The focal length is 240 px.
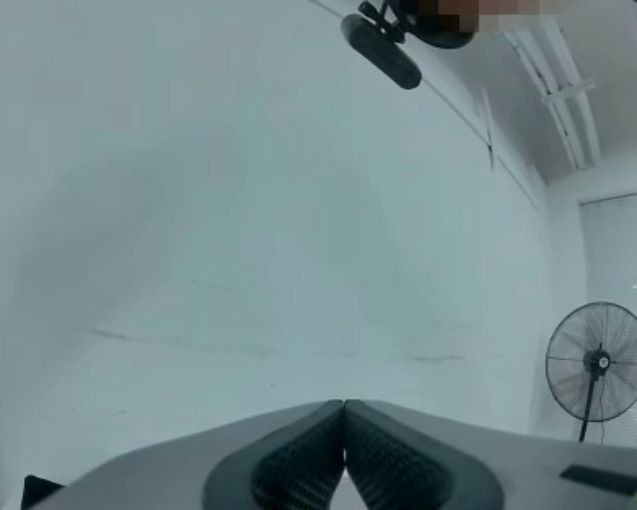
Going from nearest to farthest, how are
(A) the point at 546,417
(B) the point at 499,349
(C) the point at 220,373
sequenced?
(C) the point at 220,373
(B) the point at 499,349
(A) the point at 546,417

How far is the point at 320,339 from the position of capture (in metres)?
0.493

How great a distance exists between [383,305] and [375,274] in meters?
0.082

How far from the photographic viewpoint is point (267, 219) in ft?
1.567

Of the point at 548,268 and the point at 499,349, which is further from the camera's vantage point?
the point at 548,268

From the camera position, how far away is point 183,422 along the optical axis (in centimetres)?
34.5

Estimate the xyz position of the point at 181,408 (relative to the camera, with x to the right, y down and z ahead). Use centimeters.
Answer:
(-24.2, 25.6, 35.0)

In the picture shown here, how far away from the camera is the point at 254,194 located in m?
0.471

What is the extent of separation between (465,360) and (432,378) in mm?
207

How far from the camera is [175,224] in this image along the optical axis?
1.302 feet

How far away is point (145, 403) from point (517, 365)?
1.583 meters

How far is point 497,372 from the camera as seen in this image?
0.881 meters

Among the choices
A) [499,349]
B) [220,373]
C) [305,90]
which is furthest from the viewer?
[499,349]

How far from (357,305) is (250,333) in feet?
0.816

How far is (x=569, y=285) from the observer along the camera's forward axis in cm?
146.3

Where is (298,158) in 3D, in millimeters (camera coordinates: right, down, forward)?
(-44, -210, 525)

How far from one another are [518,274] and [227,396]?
56.47 inches

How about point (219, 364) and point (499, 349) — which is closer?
point (219, 364)

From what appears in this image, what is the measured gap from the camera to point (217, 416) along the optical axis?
37.4 cm

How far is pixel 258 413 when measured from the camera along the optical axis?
0.408 m

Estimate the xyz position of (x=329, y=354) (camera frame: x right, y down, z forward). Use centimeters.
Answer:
(2.2, 21.3, 49.8)

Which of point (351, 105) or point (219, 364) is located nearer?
point (219, 364)

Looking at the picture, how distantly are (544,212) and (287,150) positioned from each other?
212.8cm
